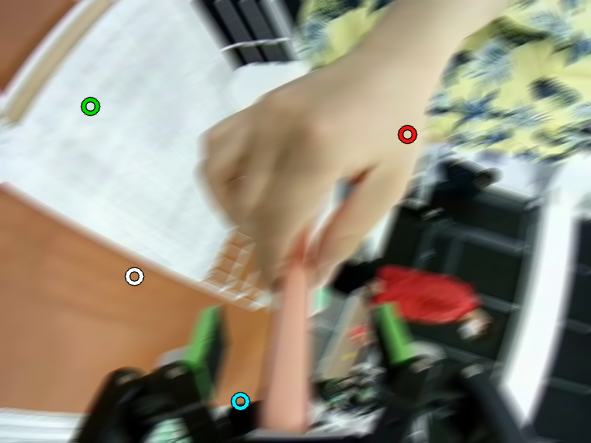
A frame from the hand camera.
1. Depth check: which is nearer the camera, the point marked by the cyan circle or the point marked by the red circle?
It looks like the point marked by the red circle is nearer.
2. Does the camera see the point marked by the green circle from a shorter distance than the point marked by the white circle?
Yes
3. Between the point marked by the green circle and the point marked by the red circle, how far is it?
My estimate is 32.6 centimeters.
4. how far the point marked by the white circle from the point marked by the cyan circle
I get 57.7 centimeters.
